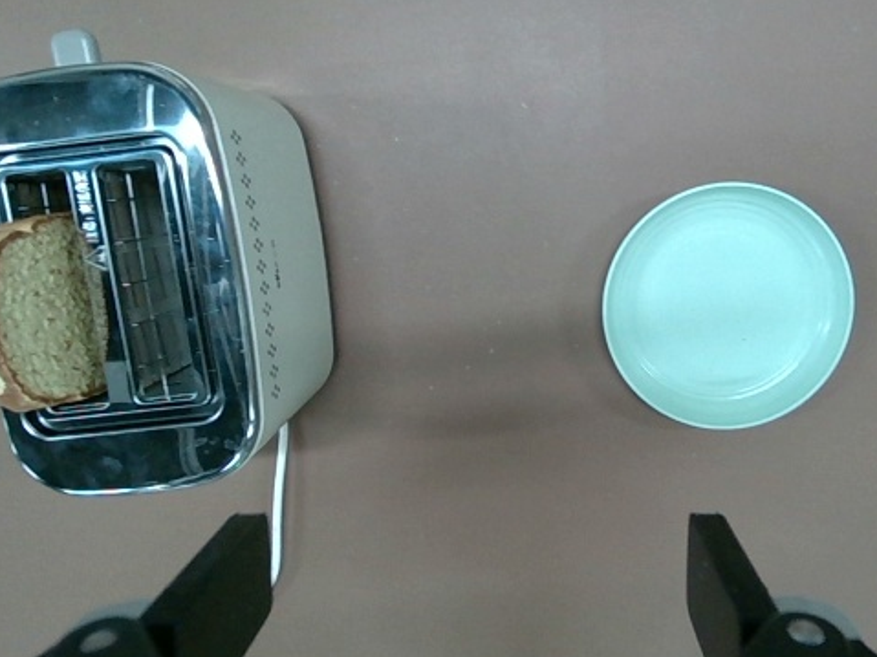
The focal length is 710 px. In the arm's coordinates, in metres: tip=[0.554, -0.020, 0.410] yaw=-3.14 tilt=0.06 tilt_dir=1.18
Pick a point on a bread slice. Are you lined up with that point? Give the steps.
Bread slice: pixel (30, 299)
Spot straight below the gripper: (526, 261)
Gap right in the picture ≈ -0.262 m
Gap up in the picture ≈ 0.014 m, after correcting for the viewing angle (in raw pixels, the point is below the landing spot)
Picture right, in the arm's axes = (cos(yaw), sin(yaw)) = (cos(-3.14), sin(-3.14)) = (-1.000, -0.002)
Picture up, in the arm's axes = (-sin(yaw), cos(yaw)) = (0.002, -1.000)
Move = gap right * picture right + gap up * picture up = -0.262 * (-1.000, -0.002) + 0.014 * (0.002, -1.000) = (0.262, -0.013) m
New position = tip + move = (0.554, -0.020) + (0.262, -0.013) = (0.816, -0.033) m
Distance to move = sqrt(0.262^2 + (-0.013)^2) = 0.262 m
Lined up (within 0.02 m)? 0.262 >= 0.02, so no
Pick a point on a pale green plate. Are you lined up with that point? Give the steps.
Pale green plate: pixel (729, 284)
Spot straight below the gripper: (526, 261)
Gap right in the picture ≈ 0.165 m
Gap up in the picture ≈ -0.021 m
Picture right, in the arm's axes = (cos(yaw), sin(yaw)) = (cos(-3.14), sin(-3.14)) = (-1.000, -0.002)
Picture up, in the arm's axes = (-sin(yaw), cos(yaw)) = (0.002, -1.000)
Move = gap right * picture right + gap up * picture up = 0.165 * (-1.000, -0.002) + (-0.021) * (0.002, -1.000) = (-0.165, 0.021) m
New position = tip + move = (0.554, -0.020) + (-0.165, 0.021) = (0.389, 0.001) m
Distance to move = sqrt((-0.165)^2 + 0.021^2) = 0.166 m
Lined up (within 0.02 m)? 0.166 >= 0.02, so no
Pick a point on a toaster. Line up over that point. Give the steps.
Toaster: pixel (180, 174)
Spot straight below the gripper: (526, 261)
Gap right in the picture ≈ -0.188 m
Gap up in the picture ≈ 0.078 m
Picture right, in the arm's axes = (cos(yaw), sin(yaw)) = (cos(-3.14), sin(-3.14)) = (-1.000, -0.002)
Picture up, in the arm's axes = (-sin(yaw), cos(yaw)) = (0.002, -1.000)
Move = gap right * picture right + gap up * picture up = -0.188 * (-1.000, -0.002) + 0.078 * (0.002, -1.000) = (0.188, -0.078) m
New position = tip + move = (0.554, -0.020) + (0.188, -0.078) = (0.742, -0.098) m
Distance to move = sqrt(0.188^2 + (-0.078)^2) = 0.204 m
Lined up already (within 0.02 m)? 0.204 >= 0.02, so no
